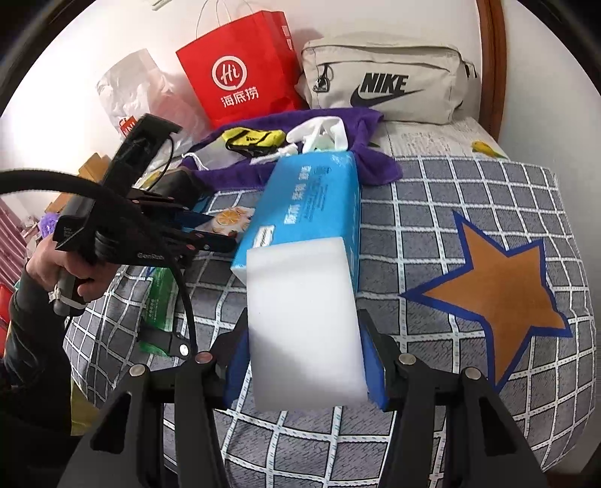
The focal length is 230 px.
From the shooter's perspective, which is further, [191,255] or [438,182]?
[438,182]

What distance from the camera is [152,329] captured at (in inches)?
8.46

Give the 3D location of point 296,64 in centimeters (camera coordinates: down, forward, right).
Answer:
(-43.4, 39.3, -2.0)

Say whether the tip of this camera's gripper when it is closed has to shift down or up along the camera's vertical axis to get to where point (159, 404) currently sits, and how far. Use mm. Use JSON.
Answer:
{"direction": "down", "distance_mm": 19}

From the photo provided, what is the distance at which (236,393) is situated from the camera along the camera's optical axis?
0.074 meters

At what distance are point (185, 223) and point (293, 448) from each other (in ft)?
0.778

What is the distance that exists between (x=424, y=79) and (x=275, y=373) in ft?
1.604

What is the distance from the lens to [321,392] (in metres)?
0.090

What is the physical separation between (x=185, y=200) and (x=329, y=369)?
0.325 m

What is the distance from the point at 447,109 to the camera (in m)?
0.322

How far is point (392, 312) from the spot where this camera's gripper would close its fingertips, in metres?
0.081

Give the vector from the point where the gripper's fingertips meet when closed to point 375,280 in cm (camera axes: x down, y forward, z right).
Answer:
(-1.5, 6.5, 6.0)

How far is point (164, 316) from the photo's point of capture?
22.2cm

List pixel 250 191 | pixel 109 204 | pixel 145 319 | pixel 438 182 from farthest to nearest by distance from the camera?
pixel 250 191 → pixel 438 182 → pixel 145 319 → pixel 109 204

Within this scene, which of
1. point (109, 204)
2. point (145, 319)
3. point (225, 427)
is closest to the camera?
point (109, 204)

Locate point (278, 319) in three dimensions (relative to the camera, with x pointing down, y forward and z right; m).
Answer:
(0.029, 0.103, -0.012)

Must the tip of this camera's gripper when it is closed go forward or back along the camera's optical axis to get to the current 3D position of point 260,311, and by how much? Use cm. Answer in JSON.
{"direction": "back", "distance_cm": 2.3}

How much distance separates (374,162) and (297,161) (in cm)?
9.7

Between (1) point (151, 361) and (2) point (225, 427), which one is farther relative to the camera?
(1) point (151, 361)

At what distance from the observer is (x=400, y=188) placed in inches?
10.01

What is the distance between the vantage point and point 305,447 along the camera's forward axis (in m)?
0.119

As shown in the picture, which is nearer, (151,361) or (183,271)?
(151,361)

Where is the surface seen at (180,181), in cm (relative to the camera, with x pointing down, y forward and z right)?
(-11.2, 30.0, -18.9)

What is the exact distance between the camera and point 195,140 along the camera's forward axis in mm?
484

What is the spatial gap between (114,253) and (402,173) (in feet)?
1.029

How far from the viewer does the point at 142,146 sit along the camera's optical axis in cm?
11.1

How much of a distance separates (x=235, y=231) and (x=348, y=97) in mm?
330
